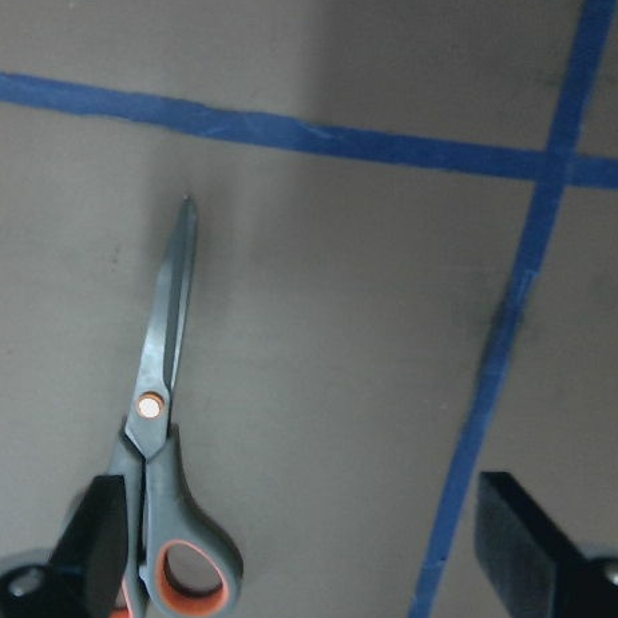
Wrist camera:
- How much left-right adjustment before the fingers are lined up with the handle located at (175, 521)? Use inches. Digits only. Positive means right.
= -2
- Quick check: fingertips to the handle located at (175, 521), along the approach axis, how far? Use inches. Digits only.
= 4
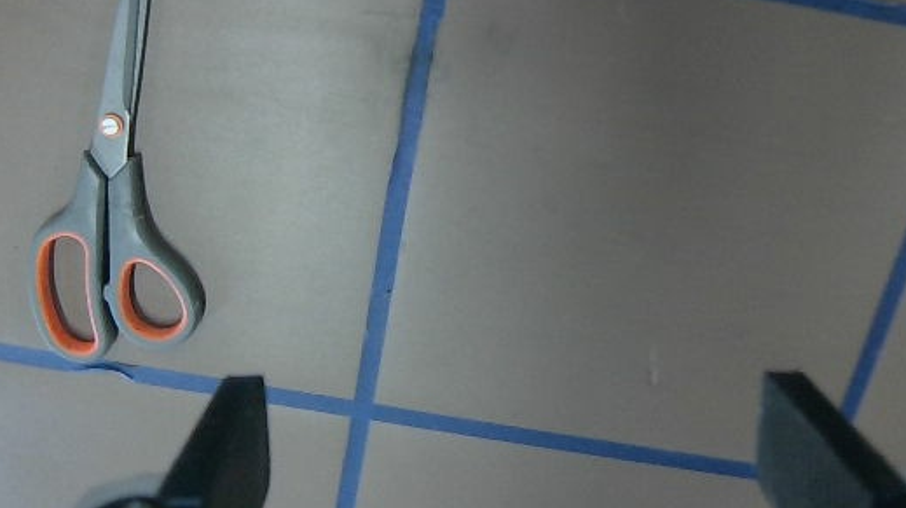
- How much left-right adjustment before the fingers are lined up with the handle located at (135, 241)? Use inches. Digits only. Count right as positive.
= -7
- Quick check: fingertips to the handle located at (135, 241), along the approach axis, how far? Use inches. Digits only.
= 10
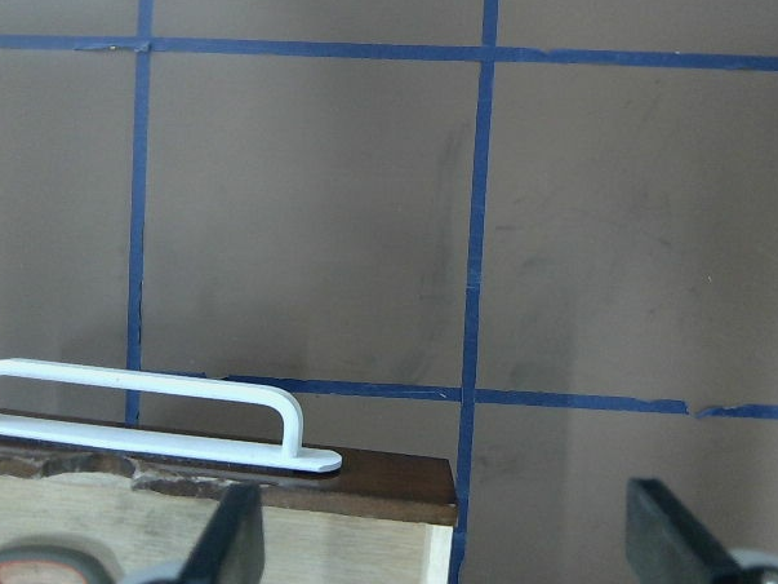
- Quick check: fingertips to the handle located at (290, 455), along the approach axis, how far? Use inches. Digits only.
= 5
